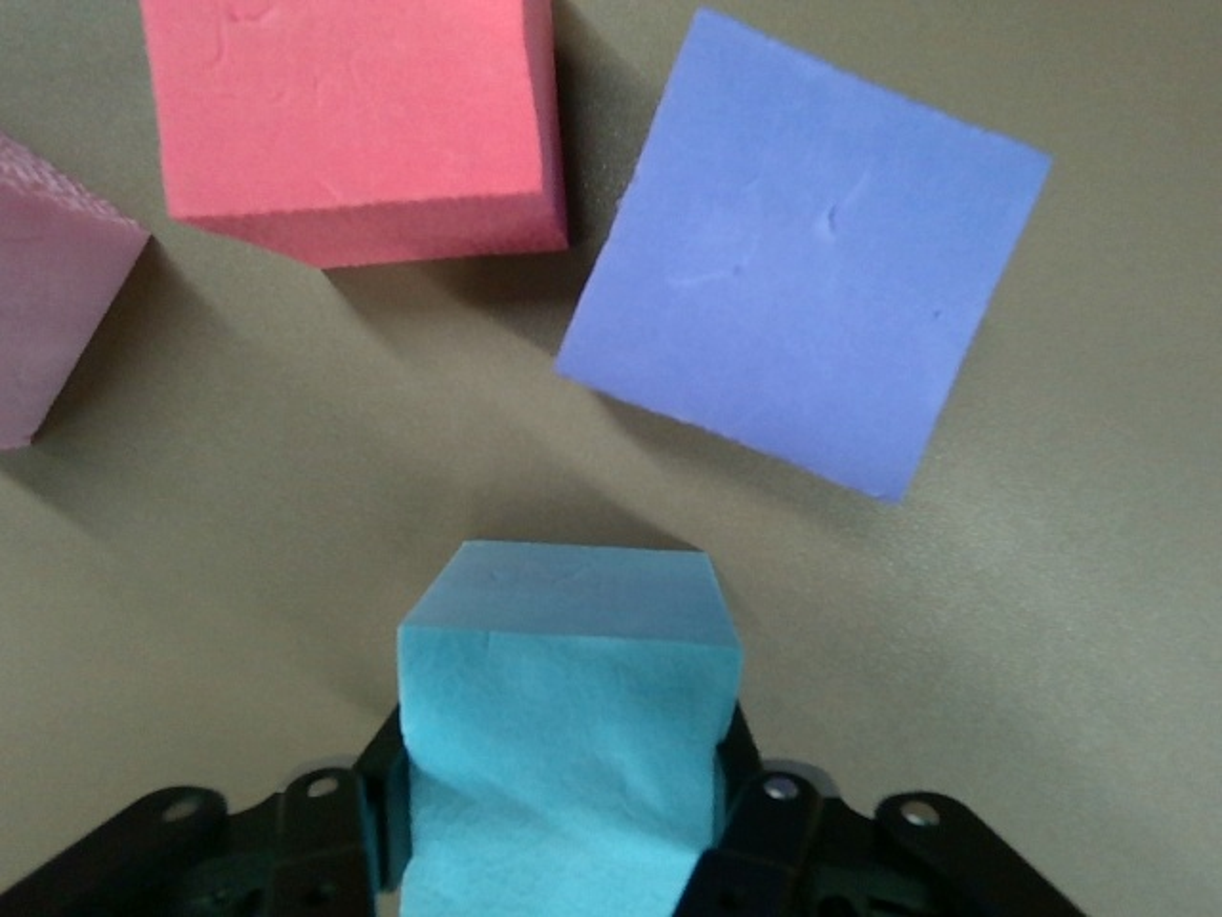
Input: If the light blue block @ <569, 673> and the purple block @ <816, 230> traded places, would the purple block @ <816, 230> then be on the right or left of the light blue block @ <569, 673> in the photo?
Output: left
Input: Exchanging the purple block @ <816, 230> with the light blue block @ <569, 673>, does the purple block @ <816, 230> travel toward the image's right or left side?
Output: left
